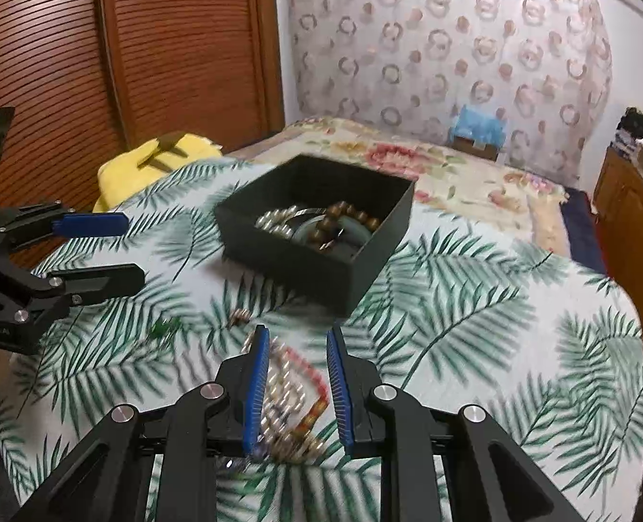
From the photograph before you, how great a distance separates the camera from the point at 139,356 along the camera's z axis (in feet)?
0.60

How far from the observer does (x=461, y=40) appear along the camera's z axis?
132.9 cm

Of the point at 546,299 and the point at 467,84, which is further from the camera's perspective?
the point at 467,84

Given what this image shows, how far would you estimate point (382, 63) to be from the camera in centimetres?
167.4

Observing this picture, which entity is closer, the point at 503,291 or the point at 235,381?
the point at 235,381

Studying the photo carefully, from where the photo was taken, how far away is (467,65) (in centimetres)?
143.0

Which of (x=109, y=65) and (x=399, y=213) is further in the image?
(x=109, y=65)

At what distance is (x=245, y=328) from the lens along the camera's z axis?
0.21m

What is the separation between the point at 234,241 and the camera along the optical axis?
0.766 feet

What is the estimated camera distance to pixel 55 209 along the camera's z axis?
149 millimetres

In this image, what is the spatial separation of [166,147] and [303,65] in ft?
5.81

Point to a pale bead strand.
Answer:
(273,222)

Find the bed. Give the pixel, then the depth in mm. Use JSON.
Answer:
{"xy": [491, 303], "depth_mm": 214}

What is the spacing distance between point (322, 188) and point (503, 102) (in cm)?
191.3

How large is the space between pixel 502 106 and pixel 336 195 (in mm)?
1913

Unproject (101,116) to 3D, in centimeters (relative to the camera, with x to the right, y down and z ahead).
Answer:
(-66.8, -45.2, 64.2)

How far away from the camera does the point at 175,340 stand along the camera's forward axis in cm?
19.6

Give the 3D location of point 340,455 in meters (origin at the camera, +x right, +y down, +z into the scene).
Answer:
(0.013, 0.108, 0.139)

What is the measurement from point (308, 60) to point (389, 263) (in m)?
2.23
